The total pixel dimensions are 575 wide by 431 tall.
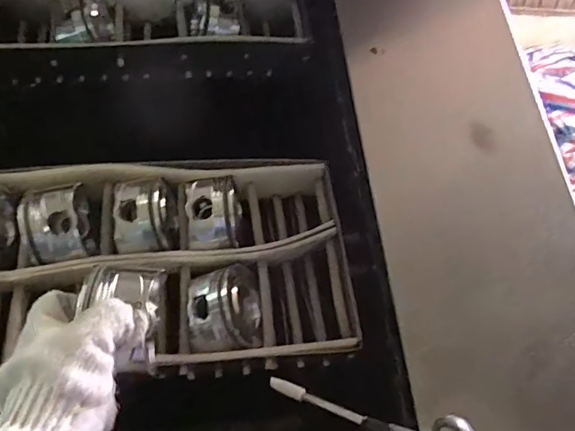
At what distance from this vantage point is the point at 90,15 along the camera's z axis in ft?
1.923

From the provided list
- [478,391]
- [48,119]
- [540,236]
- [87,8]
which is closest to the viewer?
[540,236]

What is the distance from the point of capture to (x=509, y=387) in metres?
0.477

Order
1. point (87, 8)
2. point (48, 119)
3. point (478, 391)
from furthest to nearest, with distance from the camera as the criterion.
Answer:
point (48, 119) > point (87, 8) > point (478, 391)

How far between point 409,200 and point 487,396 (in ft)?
0.734

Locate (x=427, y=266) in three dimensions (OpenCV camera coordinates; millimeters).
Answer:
(159, 58, 534)

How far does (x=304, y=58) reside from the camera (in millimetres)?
639

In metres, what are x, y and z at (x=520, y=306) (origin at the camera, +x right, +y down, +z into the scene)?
(0.226, 0.088, 0.455)

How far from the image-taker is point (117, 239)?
48.2 cm

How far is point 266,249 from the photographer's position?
0.502 m

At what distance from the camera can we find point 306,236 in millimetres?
516

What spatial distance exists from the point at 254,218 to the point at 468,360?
28.4 cm

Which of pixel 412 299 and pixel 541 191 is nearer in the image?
pixel 541 191

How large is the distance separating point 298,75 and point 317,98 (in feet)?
0.148

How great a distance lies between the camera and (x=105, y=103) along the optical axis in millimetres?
657

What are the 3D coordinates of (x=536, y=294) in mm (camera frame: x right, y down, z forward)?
(236, 75, 444)

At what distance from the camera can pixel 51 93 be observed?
63.0cm

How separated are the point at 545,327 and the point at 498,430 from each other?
0.426 feet

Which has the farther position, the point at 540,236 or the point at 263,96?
the point at 263,96

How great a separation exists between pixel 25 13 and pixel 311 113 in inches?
16.13

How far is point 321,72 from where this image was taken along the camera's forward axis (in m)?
0.625

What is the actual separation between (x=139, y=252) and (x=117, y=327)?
17.6 cm

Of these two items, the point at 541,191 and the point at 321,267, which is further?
the point at 321,267
